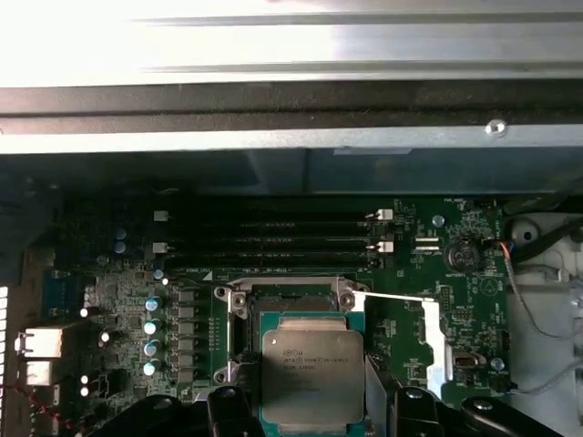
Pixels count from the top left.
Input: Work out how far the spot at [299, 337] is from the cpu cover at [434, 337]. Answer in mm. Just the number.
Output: 81
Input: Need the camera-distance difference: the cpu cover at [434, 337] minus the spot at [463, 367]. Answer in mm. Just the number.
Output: -37
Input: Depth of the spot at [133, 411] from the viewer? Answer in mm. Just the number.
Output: 98
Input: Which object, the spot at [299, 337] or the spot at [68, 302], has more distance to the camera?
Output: spot at [68, 302]
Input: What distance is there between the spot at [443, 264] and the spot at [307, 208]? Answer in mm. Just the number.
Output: 98
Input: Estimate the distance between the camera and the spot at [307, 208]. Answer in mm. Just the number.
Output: 243
